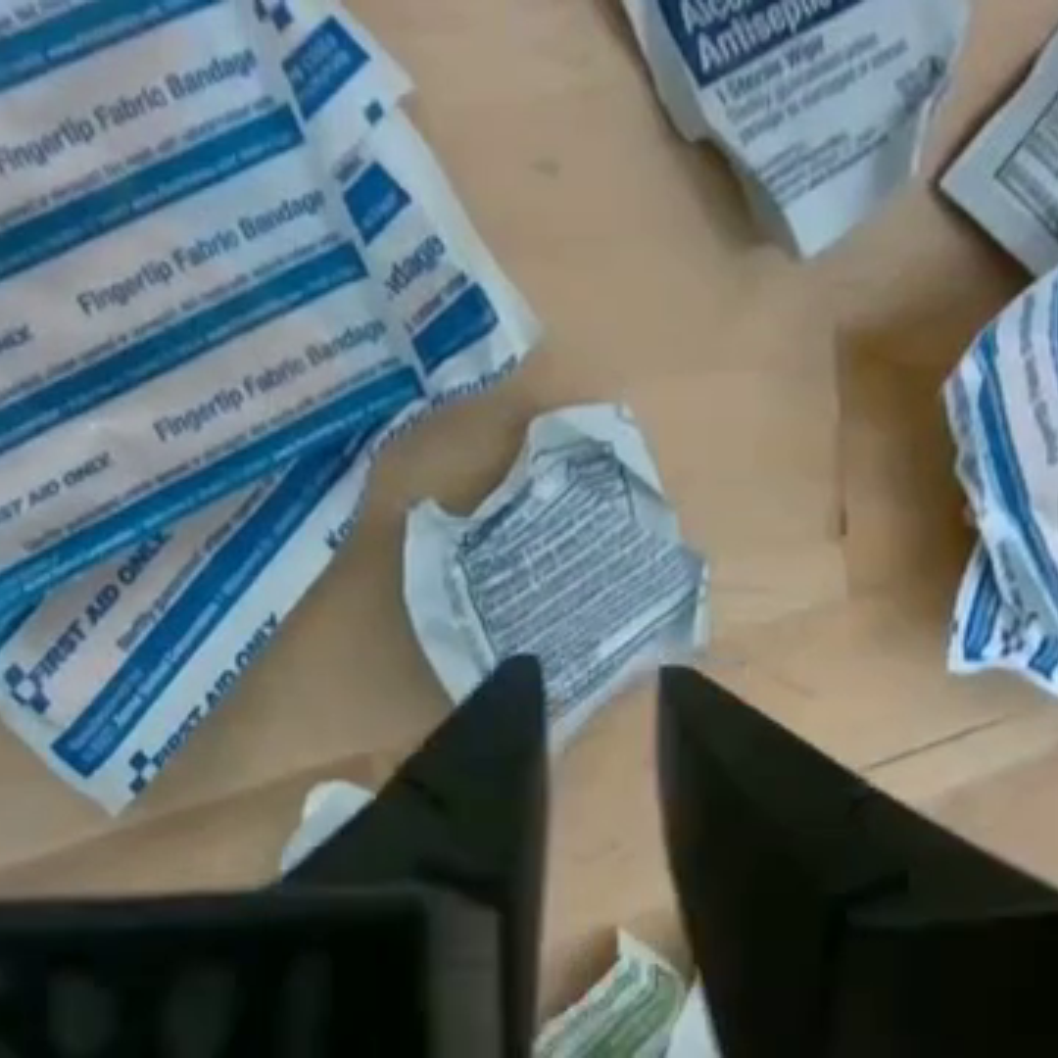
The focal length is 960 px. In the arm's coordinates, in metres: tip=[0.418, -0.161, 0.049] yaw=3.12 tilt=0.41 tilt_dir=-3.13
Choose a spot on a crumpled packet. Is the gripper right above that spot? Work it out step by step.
Crumpled packet: pixel (553, 568)
Going straight down, the gripper lands at: (533, 629)
Offset right in the picture ~ 0.003 m
Offset up in the picture ~ 0.009 m
Picture right, in the arm's axes = (cos(yaw), sin(yaw)) = (cos(3.12), sin(3.12)) = (-1.000, 0.022)
Picture up, in the arm's axes = (-sin(yaw), cos(yaw)) = (-0.022, -1.000)
Move = offset right * picture right + offset up * picture up = 0.003 * (-1.000, 0.022) + 0.009 * (-0.022, -1.000) = (-0.003, -0.009) m
Goal = tip + move = (0.418, -0.161) + (-0.003, -0.009) = (0.415, -0.170) m
Distance to move = sqrt((-0.003)**2 + (-0.009)**2) = 0.009 m
Lined up (within 0.02 m)? 0.009 < 0.02, so yes
